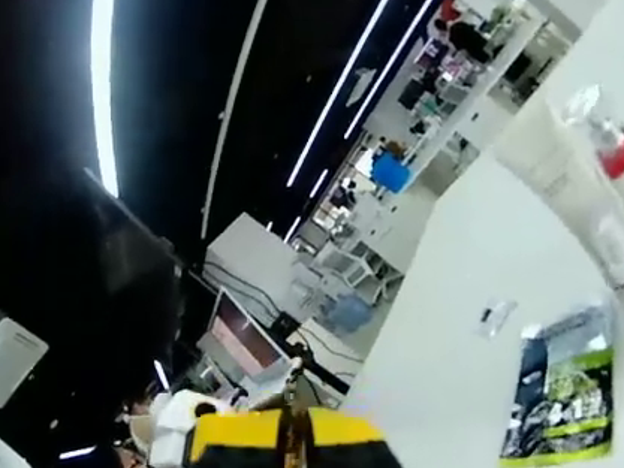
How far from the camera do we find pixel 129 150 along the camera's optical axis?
2350mm

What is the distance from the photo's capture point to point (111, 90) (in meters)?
1.48

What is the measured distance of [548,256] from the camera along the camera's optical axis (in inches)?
12.92

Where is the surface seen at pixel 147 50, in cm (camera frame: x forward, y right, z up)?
(174.5, -113.3, 136.9)

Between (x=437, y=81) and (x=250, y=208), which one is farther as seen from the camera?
(x=250, y=208)

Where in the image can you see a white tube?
(561, 178)

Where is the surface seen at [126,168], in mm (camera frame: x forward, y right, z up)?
(2469, -1669, 650)

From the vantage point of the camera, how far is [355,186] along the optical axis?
5.84m

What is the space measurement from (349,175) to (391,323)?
5.33 meters

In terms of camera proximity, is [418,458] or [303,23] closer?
[418,458]

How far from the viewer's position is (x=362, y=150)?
5750 mm

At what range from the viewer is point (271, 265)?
4.90 metres

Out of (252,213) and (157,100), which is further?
(252,213)

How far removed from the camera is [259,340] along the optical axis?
0.70m

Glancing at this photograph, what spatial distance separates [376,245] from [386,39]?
13.344 feet

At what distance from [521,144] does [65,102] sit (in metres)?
2.29

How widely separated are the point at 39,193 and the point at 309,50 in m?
3.35

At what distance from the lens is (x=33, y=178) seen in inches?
61.06
